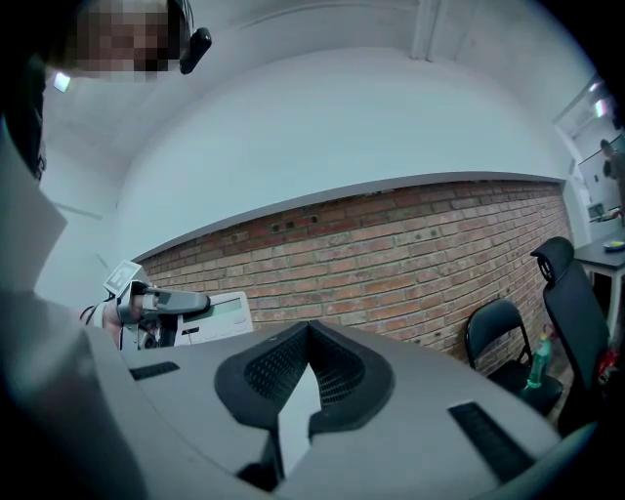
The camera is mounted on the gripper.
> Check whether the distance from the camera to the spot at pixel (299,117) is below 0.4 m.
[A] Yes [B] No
[B]
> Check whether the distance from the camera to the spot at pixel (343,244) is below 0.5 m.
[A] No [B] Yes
[A]
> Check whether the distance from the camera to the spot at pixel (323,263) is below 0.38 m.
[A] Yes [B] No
[B]
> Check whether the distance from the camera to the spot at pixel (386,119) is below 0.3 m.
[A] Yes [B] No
[B]
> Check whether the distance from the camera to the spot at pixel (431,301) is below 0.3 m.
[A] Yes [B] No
[B]
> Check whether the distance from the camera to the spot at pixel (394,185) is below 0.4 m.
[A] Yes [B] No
[B]
